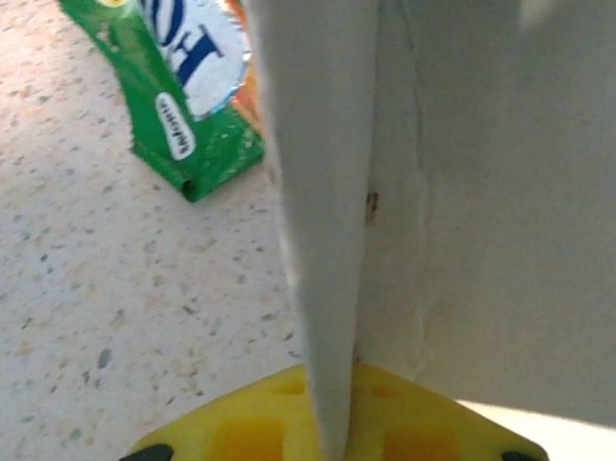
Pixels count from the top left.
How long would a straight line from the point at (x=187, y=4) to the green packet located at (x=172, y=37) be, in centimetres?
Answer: 1.1 cm
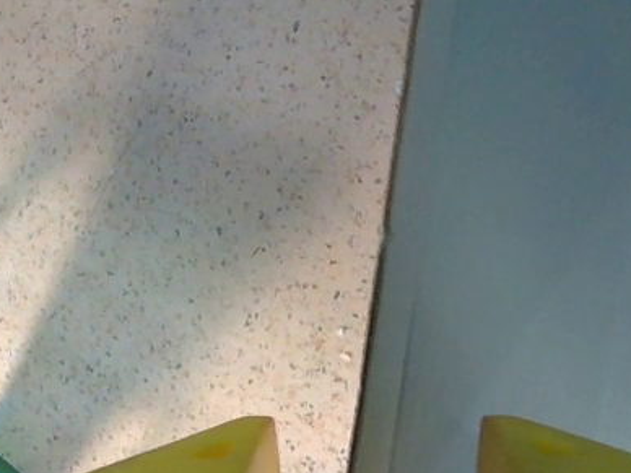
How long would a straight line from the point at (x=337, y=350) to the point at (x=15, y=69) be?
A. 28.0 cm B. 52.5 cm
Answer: A
